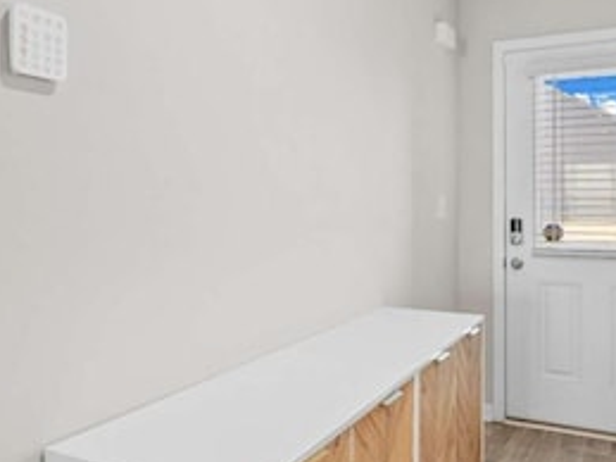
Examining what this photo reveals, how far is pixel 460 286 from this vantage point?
3.96 meters

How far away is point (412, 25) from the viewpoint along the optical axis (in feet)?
10.4

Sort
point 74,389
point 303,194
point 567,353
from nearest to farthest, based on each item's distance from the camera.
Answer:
point 74,389
point 303,194
point 567,353

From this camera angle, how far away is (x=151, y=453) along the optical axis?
1263 mm

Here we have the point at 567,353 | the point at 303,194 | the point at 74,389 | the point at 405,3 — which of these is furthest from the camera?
the point at 567,353

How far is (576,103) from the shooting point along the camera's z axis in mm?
3606

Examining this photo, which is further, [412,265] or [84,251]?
[412,265]

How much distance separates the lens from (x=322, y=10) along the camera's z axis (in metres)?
2.31

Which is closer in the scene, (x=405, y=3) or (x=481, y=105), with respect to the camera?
(x=405, y=3)

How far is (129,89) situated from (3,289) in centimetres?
52

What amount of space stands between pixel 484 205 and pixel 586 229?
1.89 feet

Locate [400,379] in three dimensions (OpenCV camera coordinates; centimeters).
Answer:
(25, 39, 175)

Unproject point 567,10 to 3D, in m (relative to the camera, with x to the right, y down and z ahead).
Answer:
(1.46, -1.24, 3.61)

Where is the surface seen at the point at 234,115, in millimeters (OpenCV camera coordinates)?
(-204, -325, 1815)

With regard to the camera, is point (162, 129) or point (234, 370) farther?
point (234, 370)

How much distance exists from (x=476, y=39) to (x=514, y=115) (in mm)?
520

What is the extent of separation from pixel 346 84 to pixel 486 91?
1.63 m

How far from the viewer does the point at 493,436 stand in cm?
369

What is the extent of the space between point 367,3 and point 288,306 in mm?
1348

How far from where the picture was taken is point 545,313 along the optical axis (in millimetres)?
3751

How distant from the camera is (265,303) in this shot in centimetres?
199

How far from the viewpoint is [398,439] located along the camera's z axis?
1746mm

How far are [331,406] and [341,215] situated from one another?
103cm
